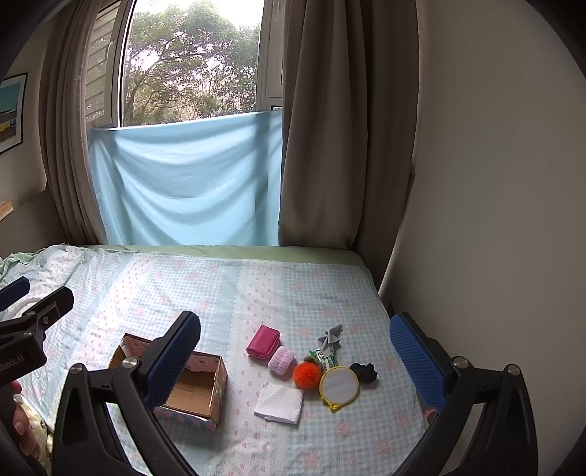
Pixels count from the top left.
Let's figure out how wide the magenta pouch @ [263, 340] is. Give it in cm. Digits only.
8
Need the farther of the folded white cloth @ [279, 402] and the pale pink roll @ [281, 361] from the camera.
pale pink roll
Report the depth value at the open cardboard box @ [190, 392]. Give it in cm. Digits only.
48
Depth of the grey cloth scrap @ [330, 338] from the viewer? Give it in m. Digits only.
0.62
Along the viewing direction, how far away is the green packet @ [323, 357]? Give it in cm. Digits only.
58
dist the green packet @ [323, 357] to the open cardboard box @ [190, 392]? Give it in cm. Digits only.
39
